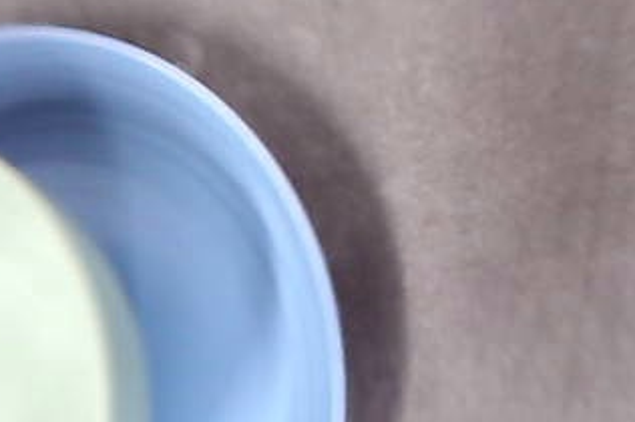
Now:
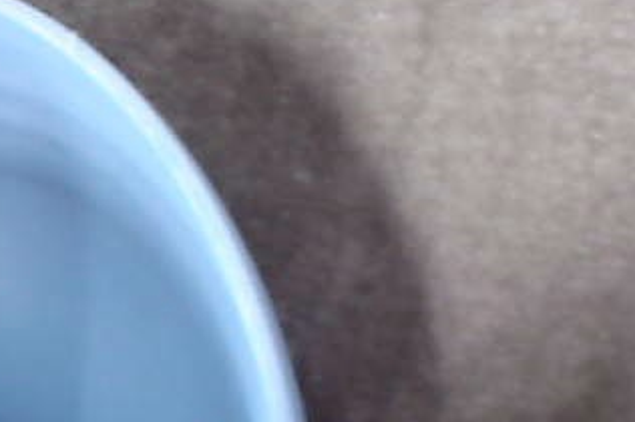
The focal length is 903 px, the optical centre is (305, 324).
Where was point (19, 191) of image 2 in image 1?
out of view
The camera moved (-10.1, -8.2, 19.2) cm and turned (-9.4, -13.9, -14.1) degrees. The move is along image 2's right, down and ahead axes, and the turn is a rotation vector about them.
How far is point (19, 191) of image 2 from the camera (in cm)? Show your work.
In image 1: out of view, so can't triangulate
Depth by eye ~ 16.5 cm
